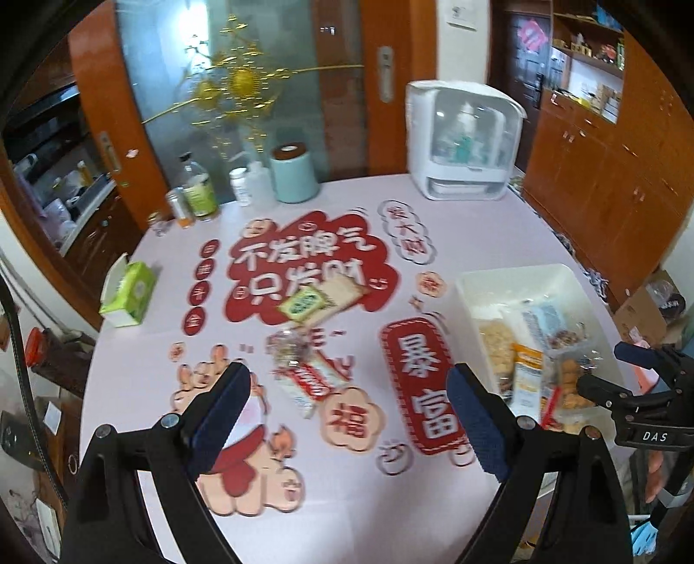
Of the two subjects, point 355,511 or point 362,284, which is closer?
point 355,511

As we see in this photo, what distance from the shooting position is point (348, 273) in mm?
484

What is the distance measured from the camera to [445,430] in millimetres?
304

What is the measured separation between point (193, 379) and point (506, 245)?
66.8cm

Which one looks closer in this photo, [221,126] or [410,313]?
[410,313]

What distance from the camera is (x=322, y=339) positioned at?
15.95 inches

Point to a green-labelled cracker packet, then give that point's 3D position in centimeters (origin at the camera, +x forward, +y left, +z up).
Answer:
(318,300), at (41.2, 4.1, -0.9)

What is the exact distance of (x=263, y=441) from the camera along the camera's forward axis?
310 millimetres

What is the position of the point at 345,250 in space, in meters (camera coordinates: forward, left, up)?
(0.521, -0.001, 0.086)

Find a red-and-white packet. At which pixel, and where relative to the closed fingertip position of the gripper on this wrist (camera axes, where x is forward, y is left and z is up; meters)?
[310, 382], offset (0.216, 0.047, -0.085)

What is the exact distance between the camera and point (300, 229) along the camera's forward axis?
574mm

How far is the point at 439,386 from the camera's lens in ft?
1.13

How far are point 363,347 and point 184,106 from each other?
0.72m

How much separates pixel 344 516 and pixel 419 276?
401mm

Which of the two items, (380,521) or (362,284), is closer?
(380,521)

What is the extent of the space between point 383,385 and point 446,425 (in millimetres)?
106

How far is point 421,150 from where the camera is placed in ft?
1.71

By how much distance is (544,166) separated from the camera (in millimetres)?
1495

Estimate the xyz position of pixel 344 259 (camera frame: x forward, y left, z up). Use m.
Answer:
(0.506, 0.001, 0.066)

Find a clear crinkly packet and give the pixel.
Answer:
[288, 347]
